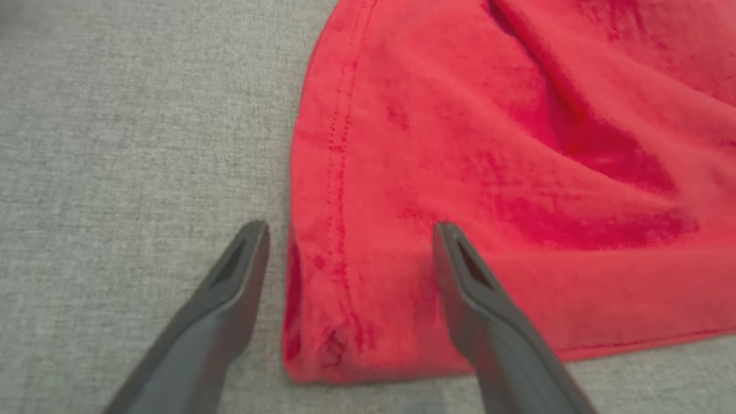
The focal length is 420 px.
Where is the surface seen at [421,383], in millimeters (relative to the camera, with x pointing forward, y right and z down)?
(106, 14, 45)

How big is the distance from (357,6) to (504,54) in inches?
2.77

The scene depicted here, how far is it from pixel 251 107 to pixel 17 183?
7.4 cm

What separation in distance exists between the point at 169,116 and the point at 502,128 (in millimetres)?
118

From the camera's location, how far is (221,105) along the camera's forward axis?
14.1cm

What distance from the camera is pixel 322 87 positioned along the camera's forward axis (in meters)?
0.154

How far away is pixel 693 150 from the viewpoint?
173 millimetres

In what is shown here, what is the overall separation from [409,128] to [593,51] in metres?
0.102

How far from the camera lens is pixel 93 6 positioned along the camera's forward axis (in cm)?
15.8

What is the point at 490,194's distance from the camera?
0.145 meters

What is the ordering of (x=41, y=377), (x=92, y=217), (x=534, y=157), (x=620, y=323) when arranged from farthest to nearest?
1. (x=534, y=157)
2. (x=620, y=323)
3. (x=92, y=217)
4. (x=41, y=377)

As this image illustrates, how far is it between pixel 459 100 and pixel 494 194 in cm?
4.0

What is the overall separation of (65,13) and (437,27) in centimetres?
15.4

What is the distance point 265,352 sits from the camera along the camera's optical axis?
9.9 cm

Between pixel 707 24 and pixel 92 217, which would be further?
pixel 707 24

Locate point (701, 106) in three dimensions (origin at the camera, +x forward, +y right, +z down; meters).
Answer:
(0.185, 0.146, -0.044)

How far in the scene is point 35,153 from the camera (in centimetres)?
11.2

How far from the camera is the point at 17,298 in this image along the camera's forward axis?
0.090 meters

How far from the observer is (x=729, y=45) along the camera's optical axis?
0.664 ft

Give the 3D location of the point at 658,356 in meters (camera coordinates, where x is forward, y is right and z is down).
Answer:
(0.129, 0.089, 0.046)

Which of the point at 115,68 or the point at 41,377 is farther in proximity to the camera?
the point at 115,68

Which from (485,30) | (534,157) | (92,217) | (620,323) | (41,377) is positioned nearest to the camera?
(41,377)

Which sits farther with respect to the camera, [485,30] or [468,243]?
[485,30]
